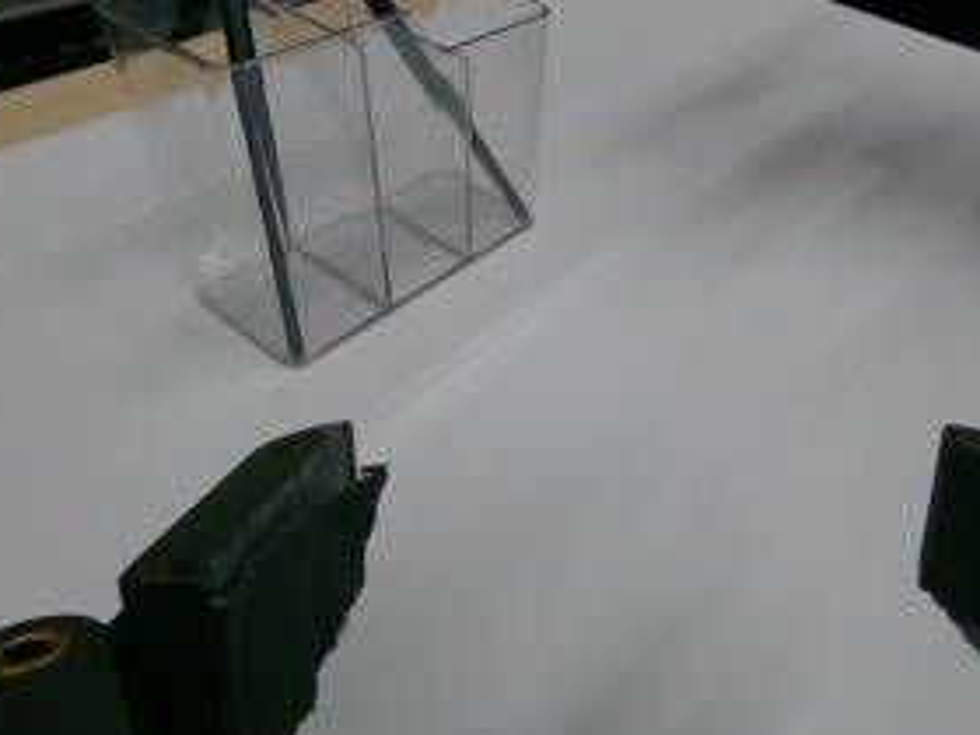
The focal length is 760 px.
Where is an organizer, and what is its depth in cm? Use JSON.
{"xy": [337, 117], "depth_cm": 21.2}
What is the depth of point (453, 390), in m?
0.255
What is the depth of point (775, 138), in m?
0.394
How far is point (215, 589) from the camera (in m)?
0.065
